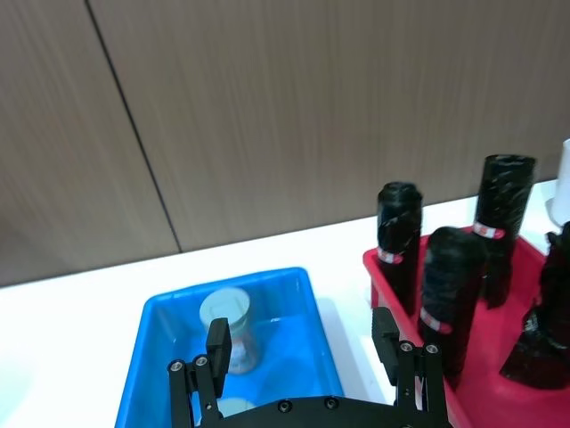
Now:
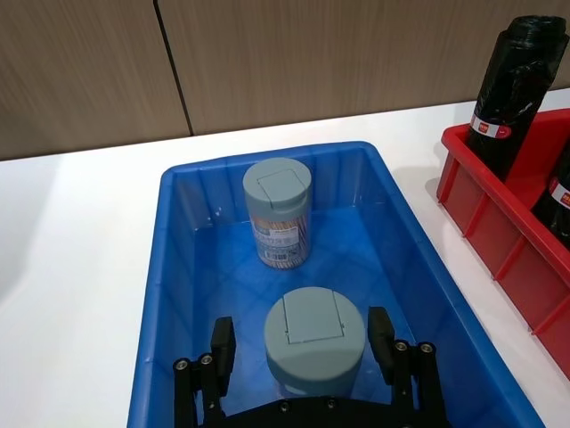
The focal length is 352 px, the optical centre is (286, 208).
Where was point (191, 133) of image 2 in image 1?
[180, 250]
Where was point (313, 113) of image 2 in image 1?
[279, 229]
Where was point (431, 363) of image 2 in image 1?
on the gripper
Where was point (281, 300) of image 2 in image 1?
hidden
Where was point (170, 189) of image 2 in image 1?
[149, 313]
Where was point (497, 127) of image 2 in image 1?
[392, 255]
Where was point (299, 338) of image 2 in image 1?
out of view
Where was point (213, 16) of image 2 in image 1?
[192, 169]
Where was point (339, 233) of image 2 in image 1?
[287, 339]
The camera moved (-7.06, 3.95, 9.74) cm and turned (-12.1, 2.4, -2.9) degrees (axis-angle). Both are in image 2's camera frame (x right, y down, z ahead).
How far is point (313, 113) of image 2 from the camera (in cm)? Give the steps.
In image 1: (279, 229)
Lens distortion: small
Corrected for the turn = (279, 229) rotated by (12.1, -2.4, 2.9) degrees = (265, 153)
Disparity in x = 265 - 313 = -48 px
Pixels from centre = 265 - 286 = -21 px
Depth = (focal length × move right - pixels from centre × move ahead) / disparity = (352 × (-7.06) - (-21) × 9.74) / (-48) = (-2485.12 - (-204.54)) / (-48) = -2280.58 / (-48) = 47.5 cm
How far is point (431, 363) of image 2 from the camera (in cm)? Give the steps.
In image 1: it moves with the camera, so can't triangulate
Depth by eye ≈ 15.2 cm
